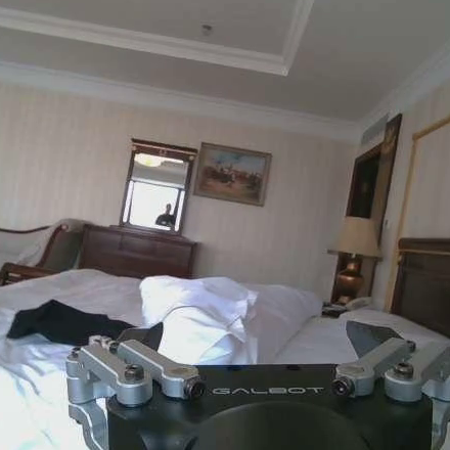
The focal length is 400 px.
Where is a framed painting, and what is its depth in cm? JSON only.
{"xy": [233, 175], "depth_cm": 446.2}
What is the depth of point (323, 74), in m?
3.382
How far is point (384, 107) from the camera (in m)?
3.731
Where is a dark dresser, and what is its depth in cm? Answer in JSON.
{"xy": [122, 252], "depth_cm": 399.2}
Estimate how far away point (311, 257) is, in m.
4.482
